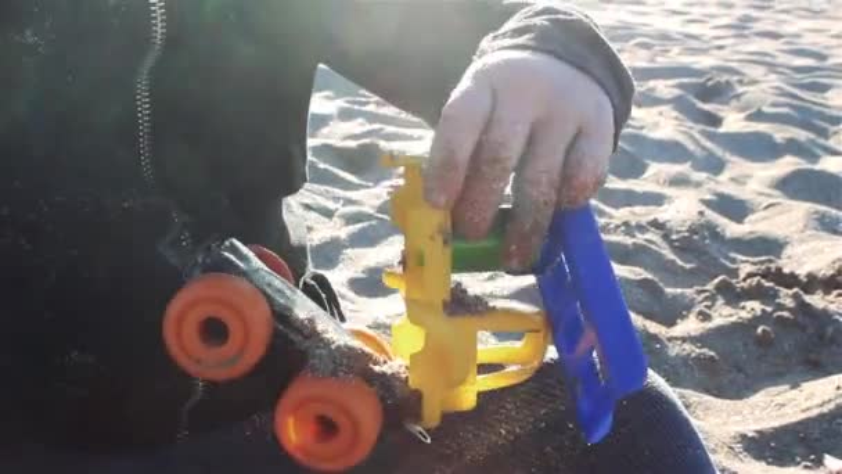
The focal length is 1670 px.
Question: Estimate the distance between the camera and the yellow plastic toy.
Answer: About 693 millimeters.

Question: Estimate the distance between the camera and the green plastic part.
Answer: About 702 millimeters.

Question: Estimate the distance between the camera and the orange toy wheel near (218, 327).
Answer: About 733 millimeters.

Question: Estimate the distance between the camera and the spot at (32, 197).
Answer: About 790 millimeters.

